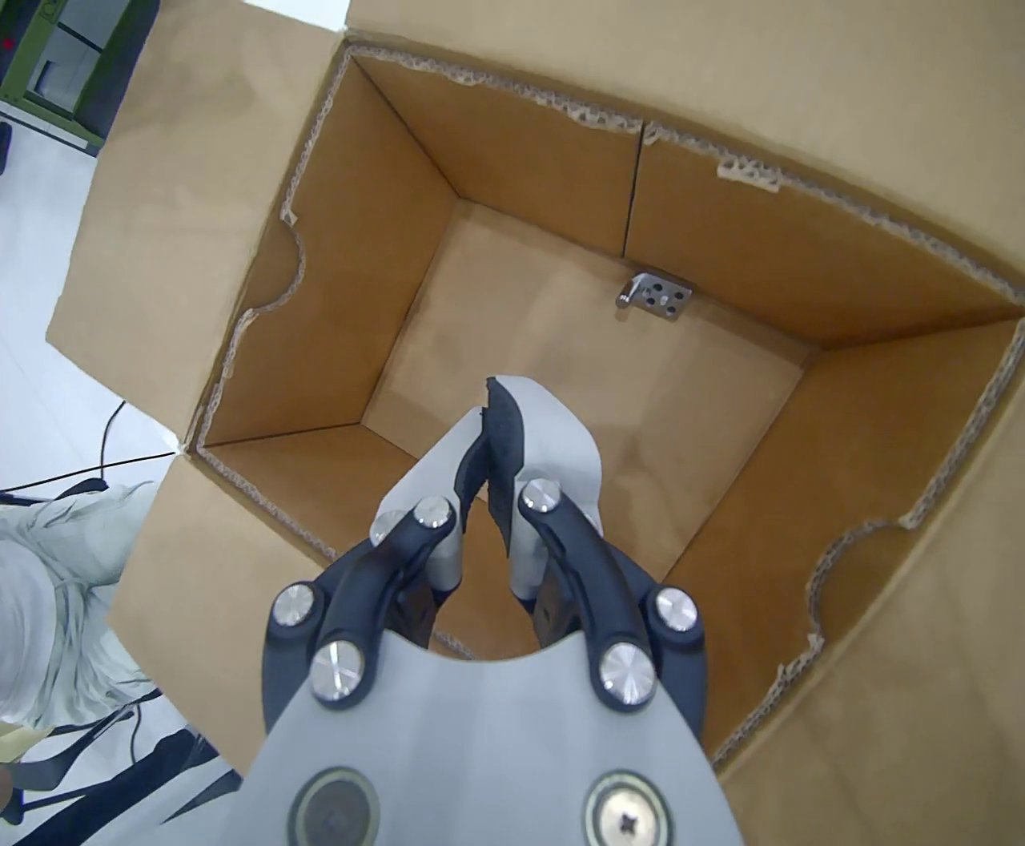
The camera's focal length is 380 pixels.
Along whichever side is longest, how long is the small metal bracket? 4.6 cm
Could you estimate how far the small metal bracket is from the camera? 26.9 cm
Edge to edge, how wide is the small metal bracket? 2.6 cm
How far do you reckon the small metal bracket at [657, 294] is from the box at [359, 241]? 20.8 cm
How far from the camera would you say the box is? 25.3 cm
